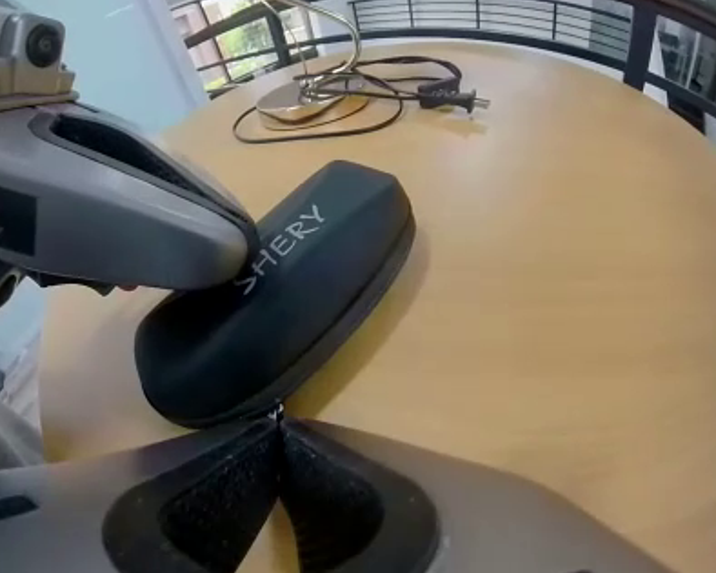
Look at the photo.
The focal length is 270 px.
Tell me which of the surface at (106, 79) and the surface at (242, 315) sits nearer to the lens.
surface at (242, 315)
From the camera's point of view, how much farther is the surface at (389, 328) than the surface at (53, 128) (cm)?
8.9
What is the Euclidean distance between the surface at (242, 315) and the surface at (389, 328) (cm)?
7.6
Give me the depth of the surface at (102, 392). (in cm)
11.6
